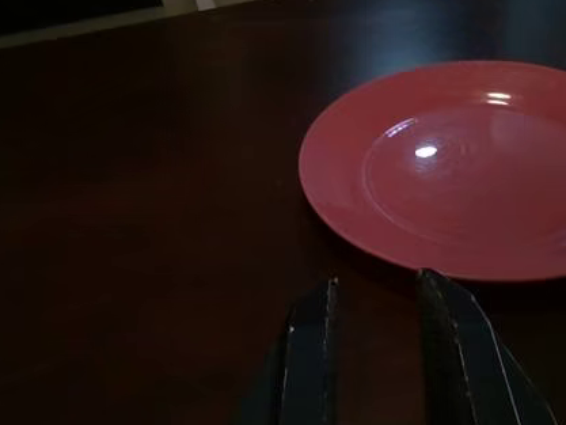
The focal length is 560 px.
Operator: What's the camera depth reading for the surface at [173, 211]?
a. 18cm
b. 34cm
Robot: b.
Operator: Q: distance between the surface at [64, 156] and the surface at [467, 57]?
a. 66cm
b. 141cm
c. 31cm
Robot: c.
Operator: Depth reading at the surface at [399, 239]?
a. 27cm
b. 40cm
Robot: a.
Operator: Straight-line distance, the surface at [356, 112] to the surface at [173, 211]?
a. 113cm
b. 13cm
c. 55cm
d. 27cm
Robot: b.
